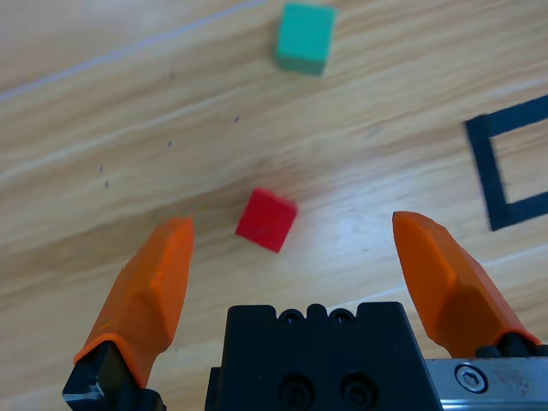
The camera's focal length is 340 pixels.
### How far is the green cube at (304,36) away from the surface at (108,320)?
24.0 centimetres.

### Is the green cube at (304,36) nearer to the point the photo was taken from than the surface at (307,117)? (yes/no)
Yes.

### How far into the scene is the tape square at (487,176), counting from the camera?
29.8 centimetres.

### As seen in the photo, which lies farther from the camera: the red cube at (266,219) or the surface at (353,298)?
The surface at (353,298).

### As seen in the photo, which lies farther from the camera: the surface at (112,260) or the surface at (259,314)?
The surface at (112,260).

